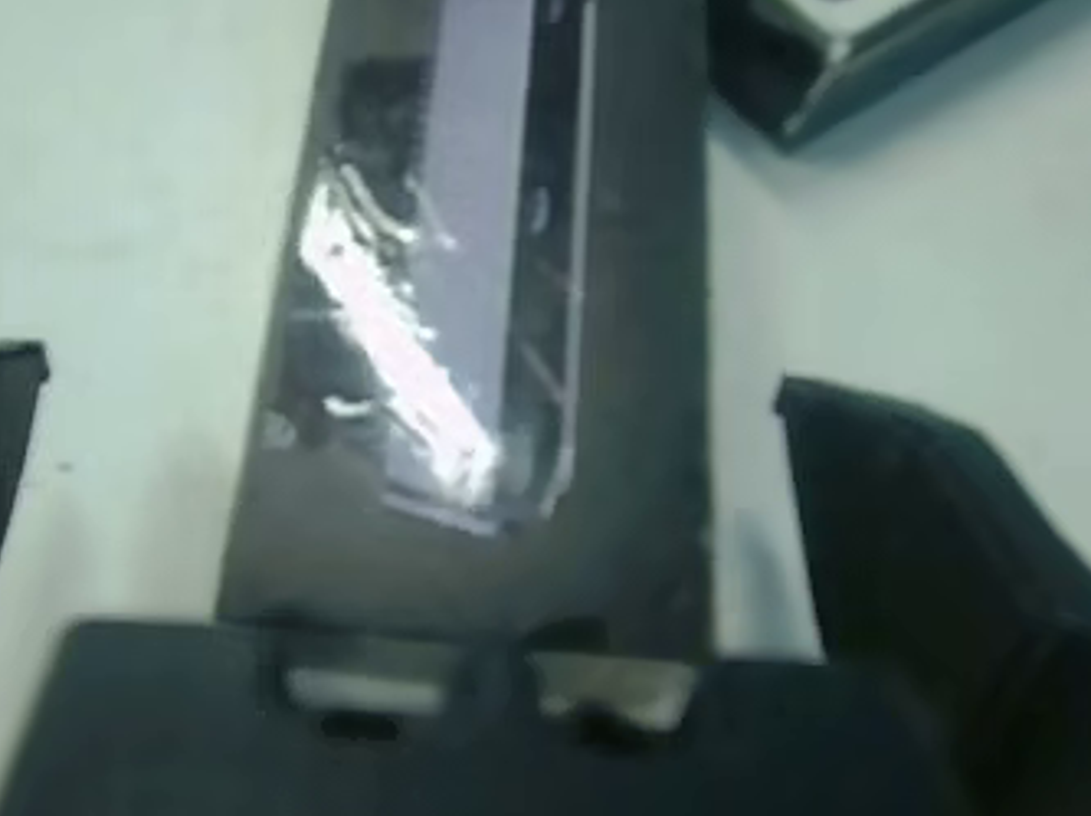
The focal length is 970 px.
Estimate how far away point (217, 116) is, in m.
0.157
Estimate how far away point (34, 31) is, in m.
0.164
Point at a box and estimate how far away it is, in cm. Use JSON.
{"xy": [476, 447], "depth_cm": 10.9}
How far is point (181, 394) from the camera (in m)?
0.138
